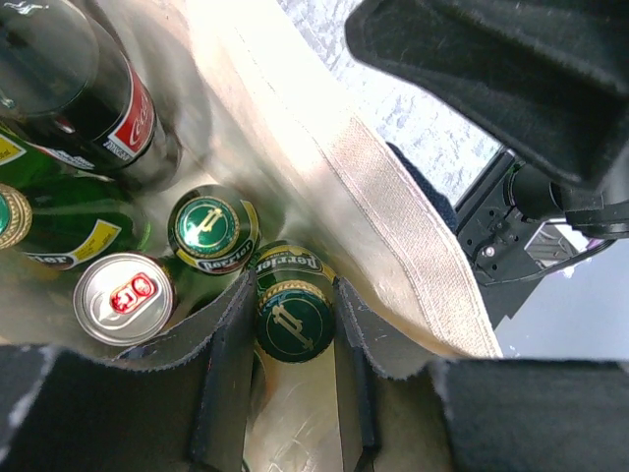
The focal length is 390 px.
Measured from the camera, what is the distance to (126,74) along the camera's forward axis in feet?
0.574

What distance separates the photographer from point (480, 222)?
0.401 metres

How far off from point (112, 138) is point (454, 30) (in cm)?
15.9

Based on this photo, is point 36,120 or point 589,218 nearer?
point 36,120

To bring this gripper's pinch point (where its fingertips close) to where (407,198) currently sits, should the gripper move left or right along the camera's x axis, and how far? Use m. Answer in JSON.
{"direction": "right", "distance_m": 0.035}

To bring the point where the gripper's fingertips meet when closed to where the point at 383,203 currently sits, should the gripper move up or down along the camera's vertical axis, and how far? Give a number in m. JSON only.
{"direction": "up", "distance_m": 0.029}

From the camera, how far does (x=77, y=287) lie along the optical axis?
207 millimetres

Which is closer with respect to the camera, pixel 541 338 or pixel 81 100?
pixel 81 100

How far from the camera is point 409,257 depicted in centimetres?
12.6

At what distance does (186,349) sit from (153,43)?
198 millimetres

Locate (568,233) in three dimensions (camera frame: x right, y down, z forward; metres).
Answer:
(0.285, -0.006, 0.426)

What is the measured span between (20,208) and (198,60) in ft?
0.332

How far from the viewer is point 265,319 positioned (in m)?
0.098

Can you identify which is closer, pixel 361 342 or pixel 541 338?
pixel 361 342

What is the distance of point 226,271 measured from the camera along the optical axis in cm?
18.9

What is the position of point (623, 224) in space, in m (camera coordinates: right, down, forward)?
(0.238, -0.011, 0.292)

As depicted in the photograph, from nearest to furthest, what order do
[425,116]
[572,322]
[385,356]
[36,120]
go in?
[385,356]
[36,120]
[425,116]
[572,322]

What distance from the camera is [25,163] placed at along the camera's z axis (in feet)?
0.792

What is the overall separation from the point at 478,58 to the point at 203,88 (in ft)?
0.518

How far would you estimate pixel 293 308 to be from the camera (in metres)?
0.106

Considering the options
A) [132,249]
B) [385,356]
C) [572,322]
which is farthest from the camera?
[572,322]

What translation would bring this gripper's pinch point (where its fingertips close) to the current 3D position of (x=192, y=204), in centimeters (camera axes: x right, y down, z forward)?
(-4.7, -3.3, 2.0)

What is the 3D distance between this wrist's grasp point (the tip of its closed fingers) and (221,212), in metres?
0.050

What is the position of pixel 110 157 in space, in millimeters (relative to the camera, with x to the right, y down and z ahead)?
(-106, -42, 200)

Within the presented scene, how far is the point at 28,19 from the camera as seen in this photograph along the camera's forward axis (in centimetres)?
12.3

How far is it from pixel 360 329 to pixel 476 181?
0.366m

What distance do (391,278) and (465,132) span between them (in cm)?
32.7
